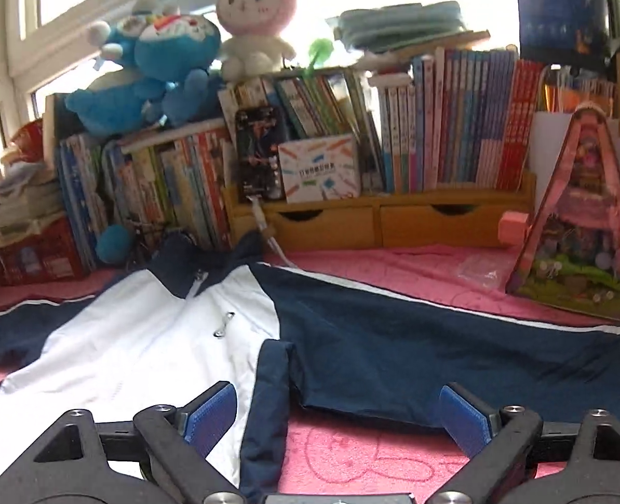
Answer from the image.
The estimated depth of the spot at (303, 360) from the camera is 36 cm.
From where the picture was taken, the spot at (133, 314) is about 50 cm away.
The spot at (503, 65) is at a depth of 49 cm.
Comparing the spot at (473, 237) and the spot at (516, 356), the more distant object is the spot at (473, 237).
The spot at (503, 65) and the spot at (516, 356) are 43 cm apart.
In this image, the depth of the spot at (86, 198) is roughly 68 cm.
